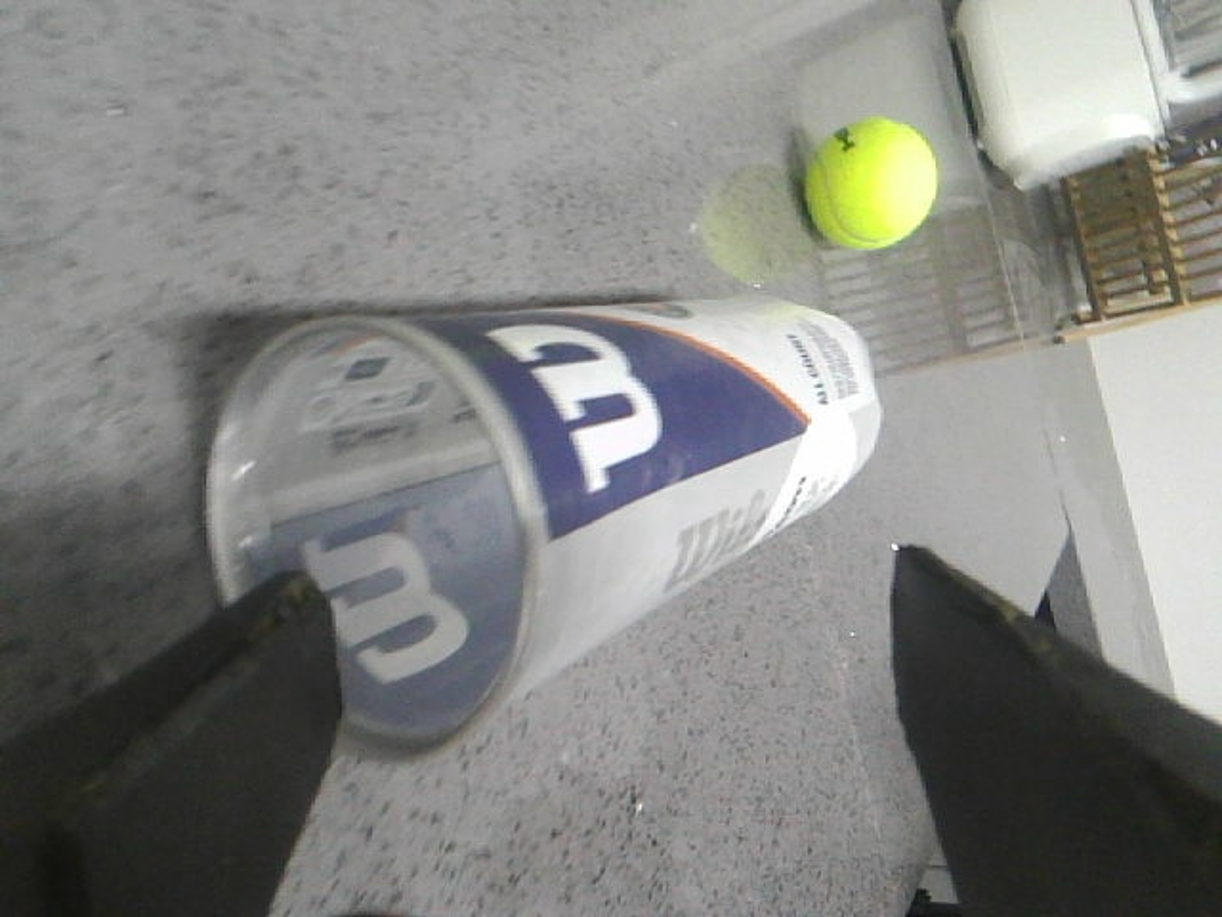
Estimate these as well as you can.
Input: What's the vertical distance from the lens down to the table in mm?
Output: The camera is at 149 mm.
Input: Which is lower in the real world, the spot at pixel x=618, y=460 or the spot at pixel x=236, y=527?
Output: It's the spot at pixel x=236, y=527.
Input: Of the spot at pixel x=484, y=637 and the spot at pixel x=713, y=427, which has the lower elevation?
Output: It's the spot at pixel x=484, y=637.
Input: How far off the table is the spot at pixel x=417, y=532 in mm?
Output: Its height is 24 mm.
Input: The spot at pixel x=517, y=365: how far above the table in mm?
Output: It's 57 mm up.
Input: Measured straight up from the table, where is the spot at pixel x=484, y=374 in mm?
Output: It's 57 mm up.
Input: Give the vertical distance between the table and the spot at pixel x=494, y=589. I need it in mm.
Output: Its height is 41 mm.
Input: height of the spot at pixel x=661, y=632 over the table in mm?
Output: Its height is 0 mm.
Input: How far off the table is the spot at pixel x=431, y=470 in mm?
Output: Its height is 24 mm.
